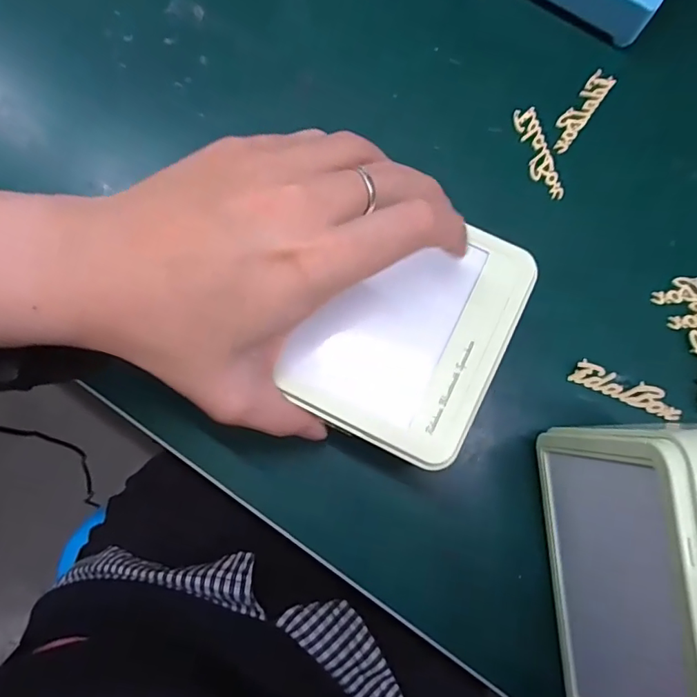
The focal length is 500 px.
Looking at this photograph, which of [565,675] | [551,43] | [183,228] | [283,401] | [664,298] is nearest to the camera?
[183,228]

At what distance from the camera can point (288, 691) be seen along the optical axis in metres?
0.31

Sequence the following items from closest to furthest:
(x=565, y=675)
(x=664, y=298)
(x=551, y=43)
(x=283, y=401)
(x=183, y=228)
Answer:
(x=183, y=228)
(x=283, y=401)
(x=565, y=675)
(x=664, y=298)
(x=551, y=43)

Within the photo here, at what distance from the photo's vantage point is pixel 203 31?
0.975 feet

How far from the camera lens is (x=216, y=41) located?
297mm

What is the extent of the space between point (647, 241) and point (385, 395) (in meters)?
0.18

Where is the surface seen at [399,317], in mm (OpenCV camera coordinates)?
(22, -13, 216)

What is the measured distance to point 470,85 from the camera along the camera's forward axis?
0.29 metres

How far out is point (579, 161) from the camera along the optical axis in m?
0.28

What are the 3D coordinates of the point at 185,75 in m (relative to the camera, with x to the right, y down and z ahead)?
(-0.094, -0.158, 0.291)

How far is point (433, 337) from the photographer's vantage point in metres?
0.21

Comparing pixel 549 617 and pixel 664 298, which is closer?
pixel 549 617

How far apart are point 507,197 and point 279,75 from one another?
0.494 ft

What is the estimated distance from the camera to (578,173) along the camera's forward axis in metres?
0.28

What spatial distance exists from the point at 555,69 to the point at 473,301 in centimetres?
17.6

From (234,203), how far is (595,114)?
0.749 ft

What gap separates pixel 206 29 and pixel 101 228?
0.20 m

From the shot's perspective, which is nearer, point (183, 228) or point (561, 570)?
point (183, 228)

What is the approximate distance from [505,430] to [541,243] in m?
0.10

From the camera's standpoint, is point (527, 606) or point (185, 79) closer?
point (527, 606)

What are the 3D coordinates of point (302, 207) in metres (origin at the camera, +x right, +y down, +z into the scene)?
(-0.016, -0.049, 0.174)

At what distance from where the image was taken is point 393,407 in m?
0.21

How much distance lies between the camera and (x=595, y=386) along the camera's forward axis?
0.842 feet
